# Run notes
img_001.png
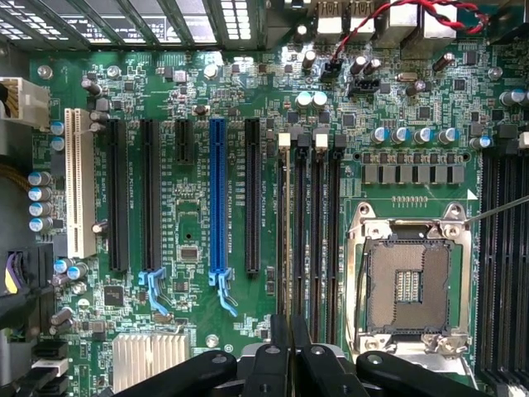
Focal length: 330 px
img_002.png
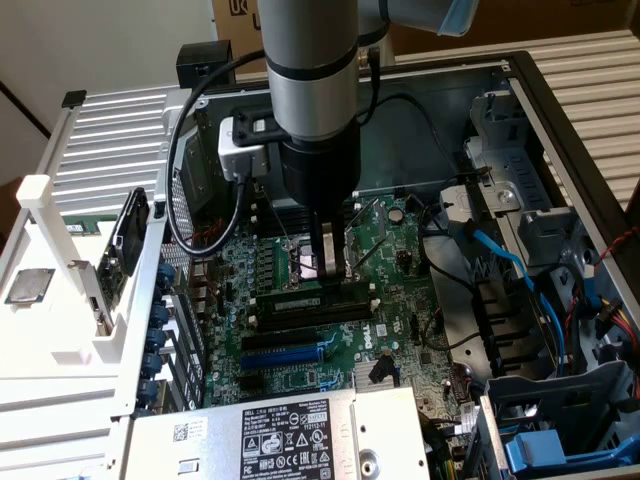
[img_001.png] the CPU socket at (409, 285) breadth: 7.8 cm
